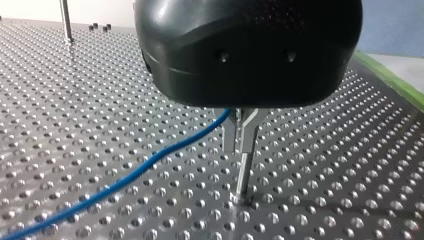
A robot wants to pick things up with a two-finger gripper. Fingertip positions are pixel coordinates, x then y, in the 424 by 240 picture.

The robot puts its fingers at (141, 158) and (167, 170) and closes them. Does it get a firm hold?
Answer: Yes

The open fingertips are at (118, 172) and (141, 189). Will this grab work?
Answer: No

